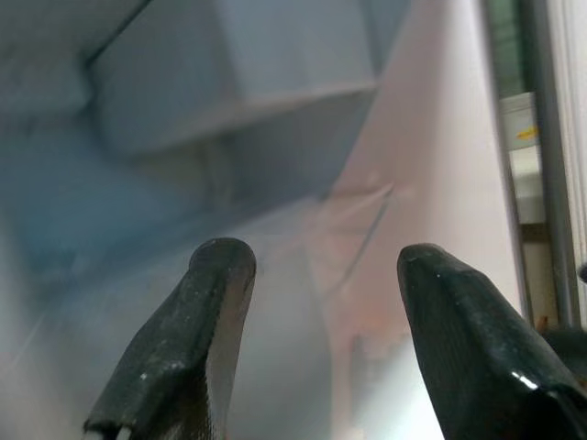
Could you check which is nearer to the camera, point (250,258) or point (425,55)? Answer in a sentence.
Point (250,258) is closest.

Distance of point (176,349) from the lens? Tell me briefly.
Close to 5.7 cm.

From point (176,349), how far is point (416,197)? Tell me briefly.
About 35.4 cm, straight-line.

